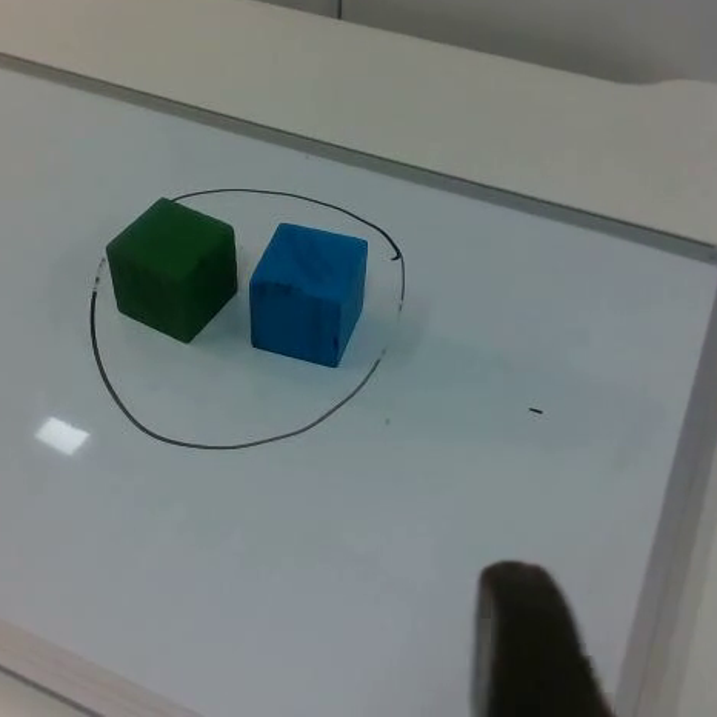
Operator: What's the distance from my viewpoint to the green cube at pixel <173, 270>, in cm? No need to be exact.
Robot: 48
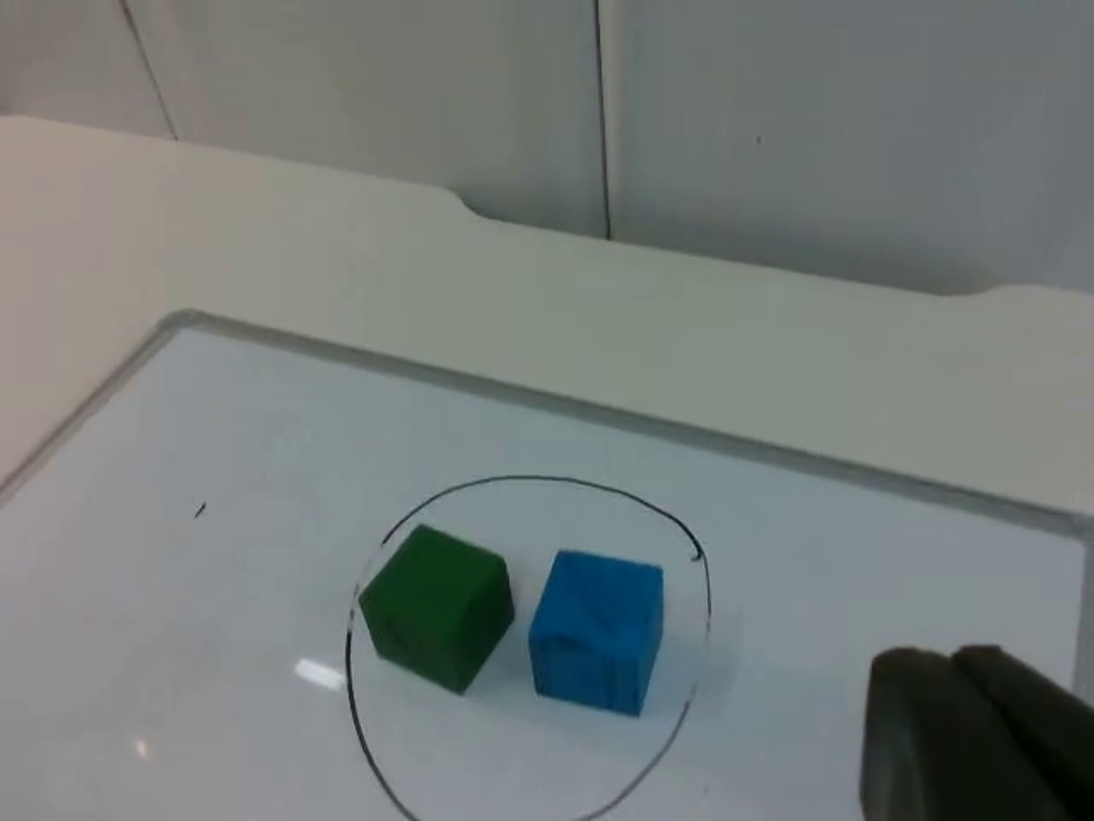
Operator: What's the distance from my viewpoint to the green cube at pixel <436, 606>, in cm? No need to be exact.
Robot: 46
